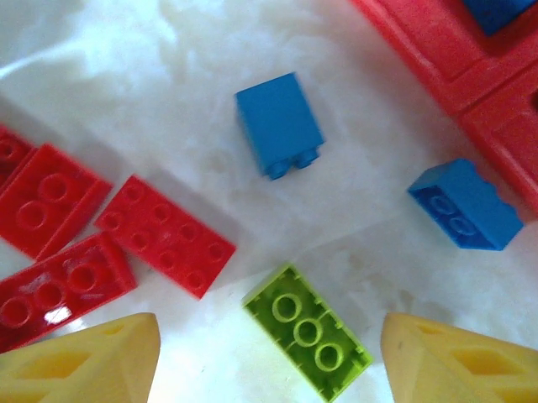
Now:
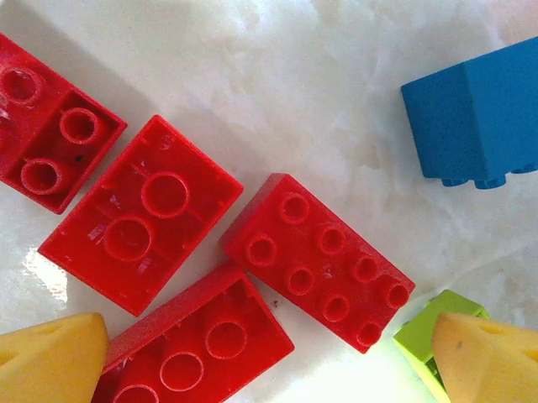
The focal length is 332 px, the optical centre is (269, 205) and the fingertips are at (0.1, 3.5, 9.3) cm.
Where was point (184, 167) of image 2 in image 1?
[65, 172]
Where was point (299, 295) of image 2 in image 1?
[139, 251]
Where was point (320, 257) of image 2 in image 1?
[154, 226]
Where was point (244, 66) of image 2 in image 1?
[123, 113]
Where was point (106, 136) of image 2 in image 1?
[23, 155]
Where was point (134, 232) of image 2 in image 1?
[36, 211]
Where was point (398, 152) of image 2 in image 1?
[237, 160]
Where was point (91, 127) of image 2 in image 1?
[10, 150]
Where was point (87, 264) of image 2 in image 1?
[8, 230]
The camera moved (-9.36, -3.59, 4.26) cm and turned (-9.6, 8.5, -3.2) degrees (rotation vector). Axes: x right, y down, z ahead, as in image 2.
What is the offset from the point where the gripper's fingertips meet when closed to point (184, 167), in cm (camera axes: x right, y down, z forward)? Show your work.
Same point in image 1: (65, 172)
Lens distortion: small
Without the rotation = (65, 172) rotated by (9.6, -8.5, 3.2) degrees = (-16, 92)
Parallax in x = -16 - 184 = -200 px
Pixels from centre = -16 - 269 = -285 px
Depth = (focal length × move right - pixels from centre × move ahead) / parallax = (332 × (-9.36) - (-285) × 4.26) / (-200) = (-3107.52 - (-1214.1)) / (-200) = -1893.42 / (-200) = 9.5 cm
Right of the camera = (x - centre x) × depth / focal length = (184 - 269) × 9.5 / 332 = -2.4 cm
Down from the camera = (y - centre y) × depth / focal length = (167 - 205) × 9.5 / 332 = -1.1 cm
From the fingertips = (right, down, depth) - fingertips = (-2.4, -1.1, 9.5) - (0.1, 3.5, 9.3) = (-2.5, -4.6, 0.2) cm
Would closing now pinch that exact spot? no
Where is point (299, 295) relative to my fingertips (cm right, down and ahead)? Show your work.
Same point in image 1: (139, 251)
Lens distortion: small
Without the rotation = (139, 251) rotated by (9.6, -8.5, 3.2) degrees = (78, 187)
Parallax in x = 78 - 299 = -221 px
Pixels from centre = 78 - 269 = -191 px
Depth = (focal length × move right - pixels from centre × move ahead) / parallax = (332 × (-9.36) - (-191) × 4.26) / (-221) = (-3107.52 - (-813.66)) / (-221) = -2293.86 / (-221) = 10.4 cm
Right of the camera = (x - centre x) × depth / focal length = (299 - 269) × 10.4 / 332 = 0.9 cm
Down from the camera = (y - centre y) × depth / focal length = (295 - 205) × 10.4 / 332 = 2.8 cm
From the fingertips = (right, down, depth) - fingertips = (0.9, 2.8, 10.4) - (0.1, 3.5, 9.3) = (0.8, -0.7, 1.1) cm
Would closing now pinch that exact spot? maybe
